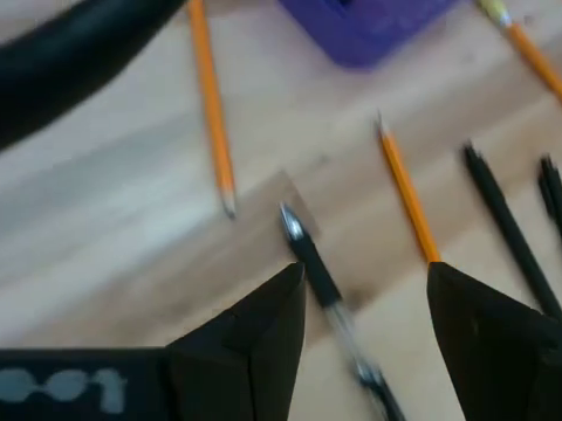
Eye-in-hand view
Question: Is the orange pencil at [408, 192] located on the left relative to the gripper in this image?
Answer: no

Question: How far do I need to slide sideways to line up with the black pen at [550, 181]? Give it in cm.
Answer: right: 13.2

